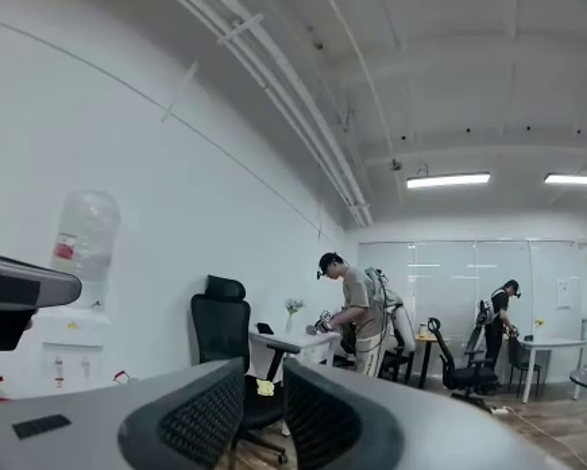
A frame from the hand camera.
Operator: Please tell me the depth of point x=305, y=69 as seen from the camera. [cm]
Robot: 212.8
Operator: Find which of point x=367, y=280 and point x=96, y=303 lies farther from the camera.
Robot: point x=367, y=280
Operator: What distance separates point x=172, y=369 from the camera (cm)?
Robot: 97.4
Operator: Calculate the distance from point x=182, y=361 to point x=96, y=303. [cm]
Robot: 72.1
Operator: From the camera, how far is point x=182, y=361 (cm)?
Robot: 105.3
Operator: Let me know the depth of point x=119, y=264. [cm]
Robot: 81.8
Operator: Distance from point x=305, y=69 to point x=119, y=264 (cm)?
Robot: 268.5
